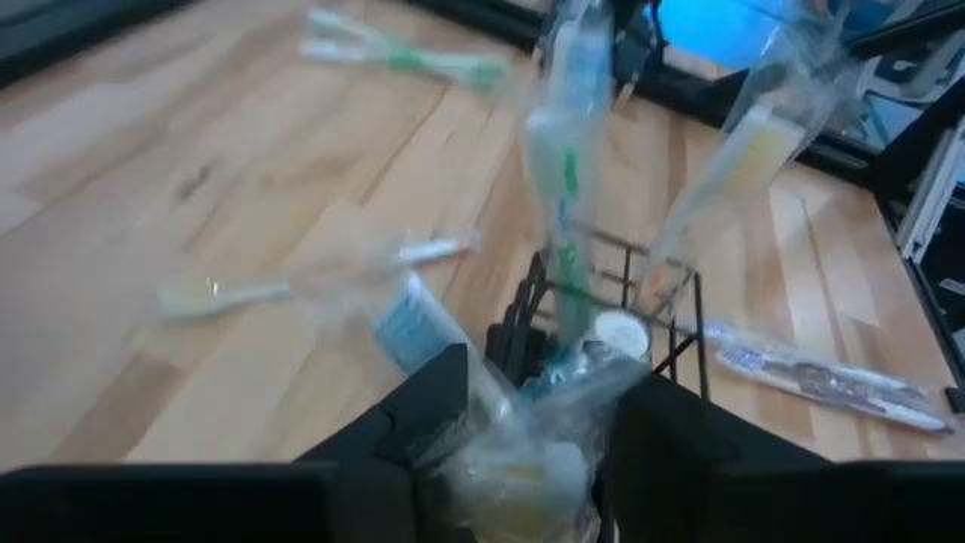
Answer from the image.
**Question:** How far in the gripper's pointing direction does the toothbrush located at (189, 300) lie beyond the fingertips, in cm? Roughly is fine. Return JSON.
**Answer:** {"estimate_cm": 14}

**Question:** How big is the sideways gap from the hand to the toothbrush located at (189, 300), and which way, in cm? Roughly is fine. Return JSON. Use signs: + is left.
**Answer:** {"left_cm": 17}

